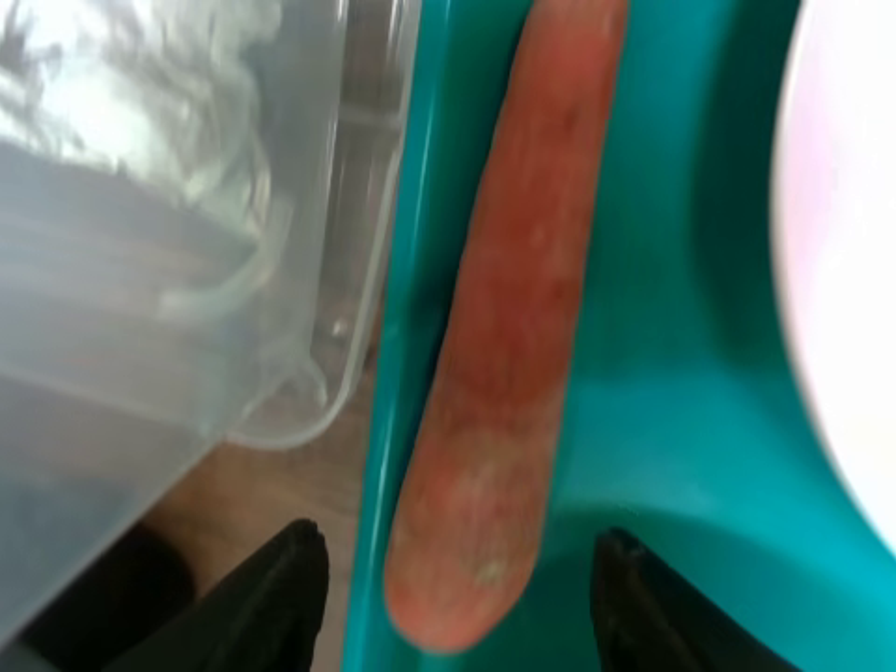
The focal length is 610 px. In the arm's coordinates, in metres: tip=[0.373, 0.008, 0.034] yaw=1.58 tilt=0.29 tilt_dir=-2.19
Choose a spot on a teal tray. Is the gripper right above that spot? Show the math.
Teal tray: pixel (693, 465)
Where the gripper would land: (469, 516)
Offset right in the picture ~ 0.040 m
Offset up in the picture ~ 0.000 m
Picture right, in the arm's axes = (cos(yaw), sin(yaw)) = (cos(1.58), sin(1.58)) = (-0.009, 1.000)
Picture up, in the arm's axes = (-sin(yaw), cos(yaw)) = (-1.000, -0.009)
Move = offset right * picture right + offset up * picture up = 0.040 * (-0.009, 1.000) + 0.000 * (-1.000, -0.009) = (0.000, 0.040) m
New position = tip + move = (0.373, 0.008) + (0.000, 0.040) = (0.373, 0.048) m
Distance to move = sqrt(0.000**2 + 0.040**2) = 0.040 m
Lined up (within 0.02 m)? 0.040 >= 0.02, so no
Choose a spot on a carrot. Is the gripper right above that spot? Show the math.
Carrot: pixel (465, 540)
Where the gripper would land: (469, 516)
Offset right in the picture ~ -0.001 m
Offset up in the picture ~ -0.005 m
Picture right, in the arm's axes = (cos(yaw), sin(yaw)) = (cos(1.58), sin(1.58)) = (-0.009, 1.000)
Picture up, in the arm's axes = (-sin(yaw), cos(yaw)) = (-1.000, -0.009)
Move = offset right * picture right + offset up * picture up = -0.001 * (-0.009, 1.000) + (-0.005) * (-1.000, -0.009) = (0.005, -0.001) m
New position = tip + move = (0.373, 0.008) + (0.005, -0.001) = (0.378, 0.007) m
Distance to move = sqrt(0.005**2 + (-0.001)**2) = 0.005 m
Lined up (within 0.02 m)? 0.005 < 0.02, so yes
